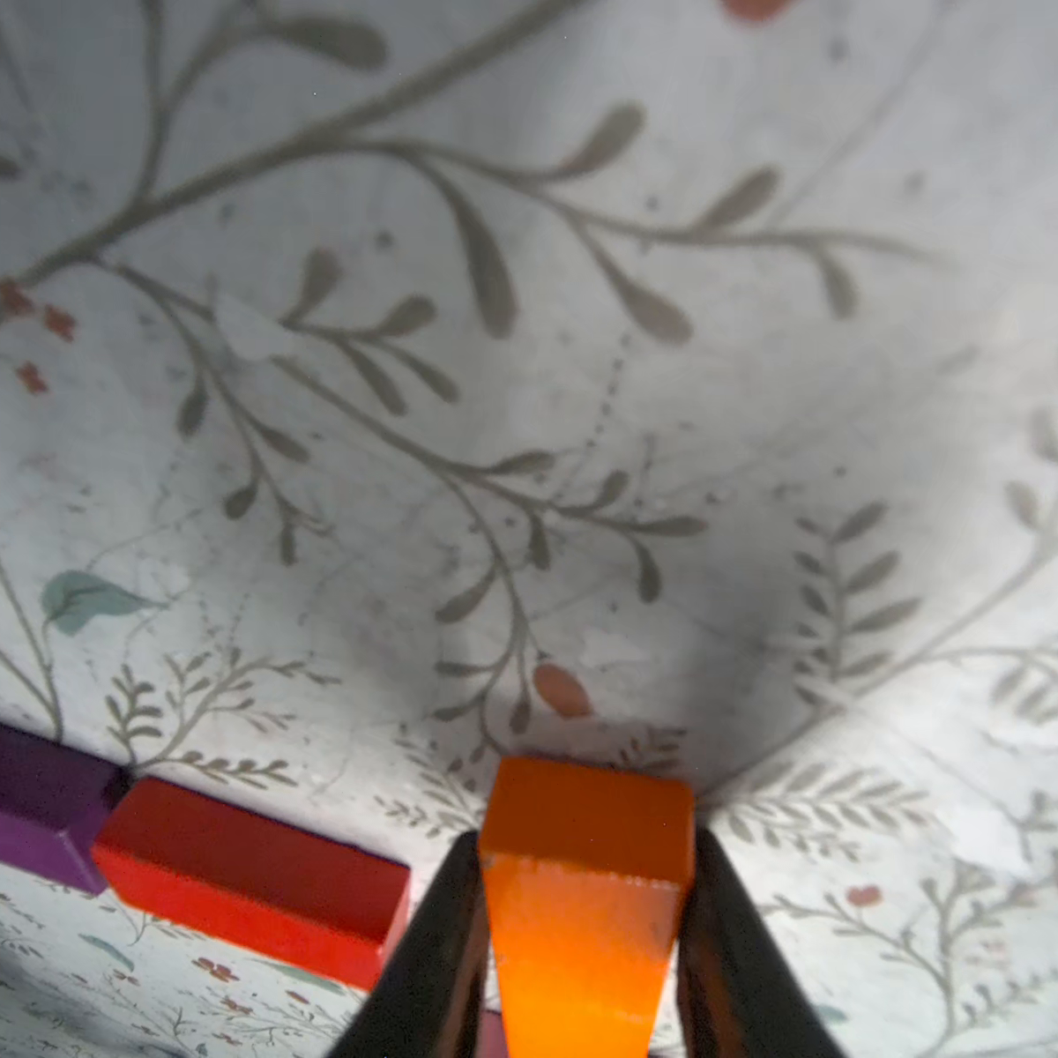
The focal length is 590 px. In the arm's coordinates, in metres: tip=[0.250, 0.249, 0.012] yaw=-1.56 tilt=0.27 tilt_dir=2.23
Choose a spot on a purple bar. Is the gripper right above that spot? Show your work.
Purple bar: pixel (13, 799)
Going straight down, the gripper lands at: (601, 856)
Offset right in the image ≈ -0.116 m
Offset up in the image ≈ -0.015 m (as if seen from straight overhead; perspective puts the point's pixel above the landing spot)
Image right, in the arm's axes = (cos(yaw), sin(yaw)) = (cos(-1.56), sin(-1.56)) = (0.011, -1.000)
Image up, in the arm's axes = (-sin(yaw), cos(yaw)) = (1.000, 0.011)
Move = offset right × image right + offset up × image up = -0.116 × (0.011, -1.000) + (-0.015) × (1.000, 0.011) = (-0.016, 0.116) m
Target = tip + move = (0.250, 0.249) + (-0.016, 0.116) = (0.234, 0.365) m
Distance to move = √((-0.016)² + 0.116²) = 0.117 m
Lined up (within 0.02 m)? 0.117 ≥ 0.02, so no
